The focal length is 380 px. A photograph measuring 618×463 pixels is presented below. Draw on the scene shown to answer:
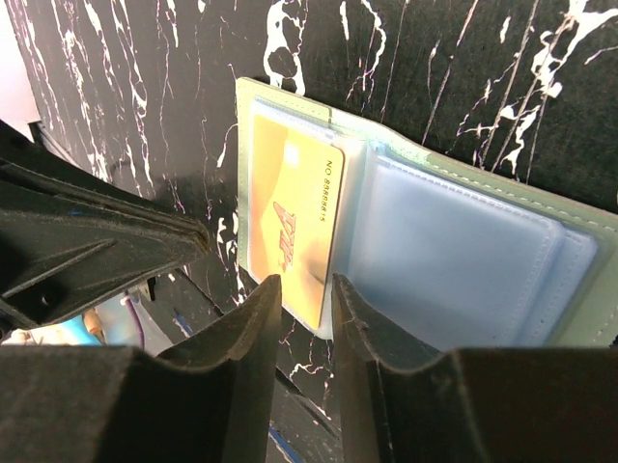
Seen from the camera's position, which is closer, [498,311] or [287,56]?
[498,311]

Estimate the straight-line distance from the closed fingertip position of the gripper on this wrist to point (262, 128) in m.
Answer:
0.07

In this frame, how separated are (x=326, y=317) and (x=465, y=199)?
0.08 meters

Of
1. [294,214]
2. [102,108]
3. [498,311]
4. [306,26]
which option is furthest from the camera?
[102,108]

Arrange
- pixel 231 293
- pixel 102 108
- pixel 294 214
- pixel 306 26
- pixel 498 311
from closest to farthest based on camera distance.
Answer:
pixel 498 311 < pixel 306 26 < pixel 294 214 < pixel 231 293 < pixel 102 108

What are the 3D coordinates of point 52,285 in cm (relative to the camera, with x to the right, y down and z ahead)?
(-11.3, 2.2, 16.5)

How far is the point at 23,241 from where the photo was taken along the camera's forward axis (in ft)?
0.48

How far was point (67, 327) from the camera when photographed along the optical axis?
81.7 centimetres

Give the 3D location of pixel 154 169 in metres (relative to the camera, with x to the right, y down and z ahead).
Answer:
(-0.119, -0.051, 0.288)

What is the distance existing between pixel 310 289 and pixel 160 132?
0.17 m

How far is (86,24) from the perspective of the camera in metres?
0.29

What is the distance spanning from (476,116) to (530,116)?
1.4cm

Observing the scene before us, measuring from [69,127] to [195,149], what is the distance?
1.039 ft

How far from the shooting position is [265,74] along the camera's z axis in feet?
0.52

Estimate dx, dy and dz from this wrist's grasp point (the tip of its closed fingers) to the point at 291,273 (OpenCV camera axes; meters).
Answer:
(-0.007, -0.002, 0.024)

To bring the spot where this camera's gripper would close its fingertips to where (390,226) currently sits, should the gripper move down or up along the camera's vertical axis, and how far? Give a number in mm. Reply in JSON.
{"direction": "up", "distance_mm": 23}

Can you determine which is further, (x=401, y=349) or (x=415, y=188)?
(x=415, y=188)

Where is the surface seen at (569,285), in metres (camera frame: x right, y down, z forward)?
(0.064, 0.012, 0.092)

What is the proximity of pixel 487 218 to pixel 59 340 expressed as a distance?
1.01 meters

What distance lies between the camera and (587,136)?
0.09 m

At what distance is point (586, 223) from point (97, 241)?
16.3cm

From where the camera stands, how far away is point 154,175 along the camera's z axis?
0.29m

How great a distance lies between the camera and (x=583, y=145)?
8.7 cm

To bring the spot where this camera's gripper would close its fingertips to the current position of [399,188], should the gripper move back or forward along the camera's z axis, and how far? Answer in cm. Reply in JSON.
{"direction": "back", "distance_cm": 2.9}

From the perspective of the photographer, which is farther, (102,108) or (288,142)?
(102,108)

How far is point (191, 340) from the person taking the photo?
0.08m

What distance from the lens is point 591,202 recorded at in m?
0.09
